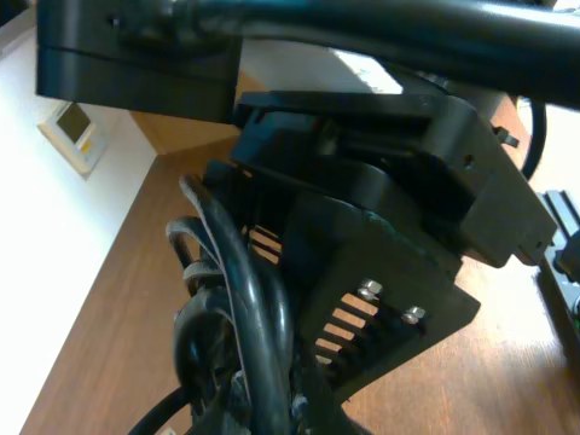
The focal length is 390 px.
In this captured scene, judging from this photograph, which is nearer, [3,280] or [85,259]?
[3,280]

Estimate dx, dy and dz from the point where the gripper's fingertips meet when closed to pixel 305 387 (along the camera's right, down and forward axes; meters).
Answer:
(0.005, -0.004, -0.027)

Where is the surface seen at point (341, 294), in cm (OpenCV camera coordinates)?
(1.3, 1.9, 9.6)

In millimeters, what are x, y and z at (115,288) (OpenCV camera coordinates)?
(-323, 131, 718)

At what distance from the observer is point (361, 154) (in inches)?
3.89

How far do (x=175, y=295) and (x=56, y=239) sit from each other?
24.1 centimetres

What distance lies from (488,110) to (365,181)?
6.4cm

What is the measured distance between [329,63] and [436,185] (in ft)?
0.130

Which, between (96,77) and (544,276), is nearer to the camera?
(96,77)

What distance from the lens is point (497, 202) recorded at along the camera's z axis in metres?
0.094

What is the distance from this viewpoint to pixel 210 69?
8.2 centimetres

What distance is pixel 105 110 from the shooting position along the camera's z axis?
0.845 metres

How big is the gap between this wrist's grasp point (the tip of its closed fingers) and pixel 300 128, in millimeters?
61

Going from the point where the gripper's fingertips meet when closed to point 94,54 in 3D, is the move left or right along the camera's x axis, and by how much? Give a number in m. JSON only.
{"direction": "left", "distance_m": 0.034}

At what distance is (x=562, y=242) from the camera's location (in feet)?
1.584

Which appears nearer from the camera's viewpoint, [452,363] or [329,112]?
[329,112]

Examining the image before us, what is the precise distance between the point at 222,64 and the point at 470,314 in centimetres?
10.1

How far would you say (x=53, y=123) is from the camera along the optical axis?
708 mm

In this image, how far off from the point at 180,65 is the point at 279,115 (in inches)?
1.80

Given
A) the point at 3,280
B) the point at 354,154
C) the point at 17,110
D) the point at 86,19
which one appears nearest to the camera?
the point at 86,19

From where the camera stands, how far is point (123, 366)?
592 millimetres

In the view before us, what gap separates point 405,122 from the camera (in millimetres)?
88

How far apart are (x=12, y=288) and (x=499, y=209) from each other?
702 millimetres

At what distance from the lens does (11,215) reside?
2.012 feet

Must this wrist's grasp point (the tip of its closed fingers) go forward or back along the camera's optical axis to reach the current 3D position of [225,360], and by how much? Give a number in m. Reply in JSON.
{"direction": "forward", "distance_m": 0.045}

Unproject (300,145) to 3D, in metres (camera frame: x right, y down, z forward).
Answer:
(0.003, -0.020, 0.107)

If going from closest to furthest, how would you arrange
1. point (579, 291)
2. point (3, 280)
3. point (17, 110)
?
point (579, 291) < point (3, 280) < point (17, 110)
